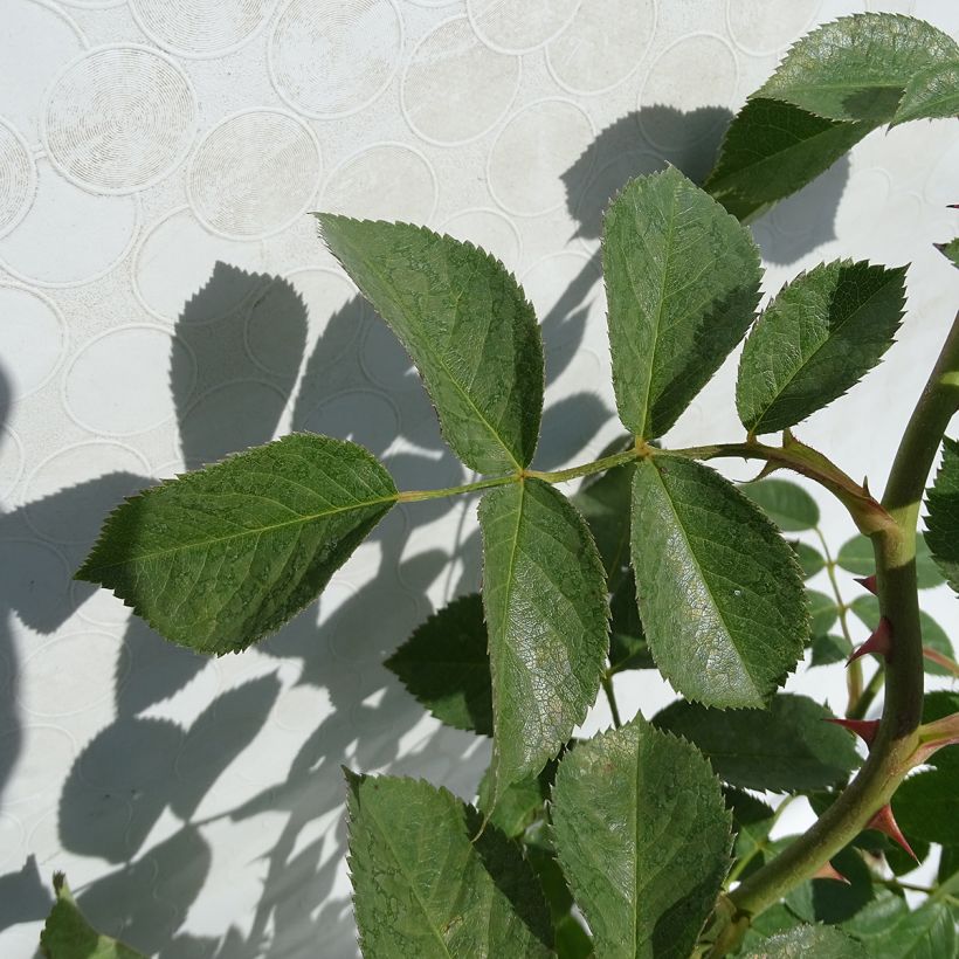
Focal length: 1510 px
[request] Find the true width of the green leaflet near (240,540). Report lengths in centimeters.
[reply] 2.5 cm
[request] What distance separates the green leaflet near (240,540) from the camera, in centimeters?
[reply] 21.7 cm
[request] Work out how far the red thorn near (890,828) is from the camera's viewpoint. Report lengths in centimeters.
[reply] 23.8 cm
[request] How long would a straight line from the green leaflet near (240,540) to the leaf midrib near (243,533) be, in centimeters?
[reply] 0.1 cm
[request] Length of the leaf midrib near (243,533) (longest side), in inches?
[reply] 1.8 in
